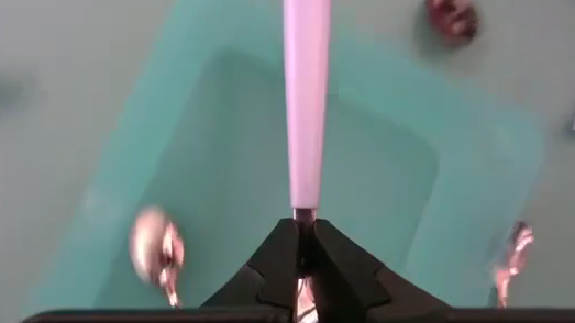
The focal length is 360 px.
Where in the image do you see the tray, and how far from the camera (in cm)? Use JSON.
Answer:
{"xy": [378, 180], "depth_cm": 23.2}

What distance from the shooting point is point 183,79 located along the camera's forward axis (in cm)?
21.5

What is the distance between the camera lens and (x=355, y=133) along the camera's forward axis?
0.231 m

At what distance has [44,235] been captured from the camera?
195 millimetres

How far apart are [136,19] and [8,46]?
7.5 centimetres

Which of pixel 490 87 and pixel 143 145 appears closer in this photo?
pixel 143 145

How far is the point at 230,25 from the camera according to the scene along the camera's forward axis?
8.77 inches

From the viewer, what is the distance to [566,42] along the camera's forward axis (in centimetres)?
26.4

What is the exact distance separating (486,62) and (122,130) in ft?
0.799

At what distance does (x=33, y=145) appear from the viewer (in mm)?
198

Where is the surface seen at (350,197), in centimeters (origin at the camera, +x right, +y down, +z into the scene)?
(3.9, 2.3, 22.8)

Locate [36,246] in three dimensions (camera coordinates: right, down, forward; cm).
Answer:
(-14.3, 4.9, 19.4)

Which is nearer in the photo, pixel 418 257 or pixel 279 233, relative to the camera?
pixel 279 233

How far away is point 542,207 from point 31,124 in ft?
1.091

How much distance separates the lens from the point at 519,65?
25.6 centimetres

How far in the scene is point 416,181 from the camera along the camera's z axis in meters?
0.236

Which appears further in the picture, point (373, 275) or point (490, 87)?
point (490, 87)

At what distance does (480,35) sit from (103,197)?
0.268m

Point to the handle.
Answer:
(308,81)
